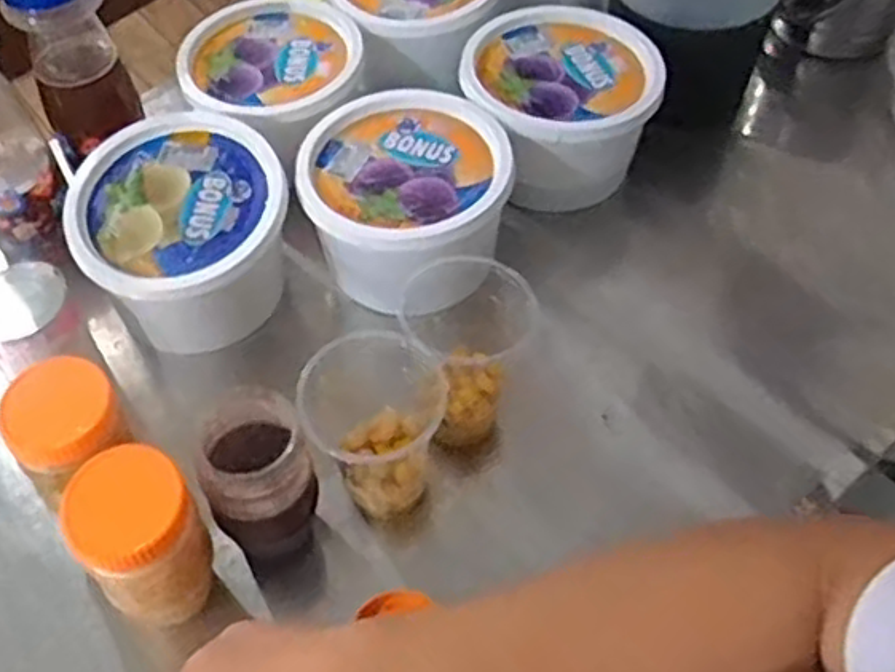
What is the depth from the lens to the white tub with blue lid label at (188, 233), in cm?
75.1
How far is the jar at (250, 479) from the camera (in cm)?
60.6
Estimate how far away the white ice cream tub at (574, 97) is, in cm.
84.0
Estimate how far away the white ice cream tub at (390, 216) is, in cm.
76.7
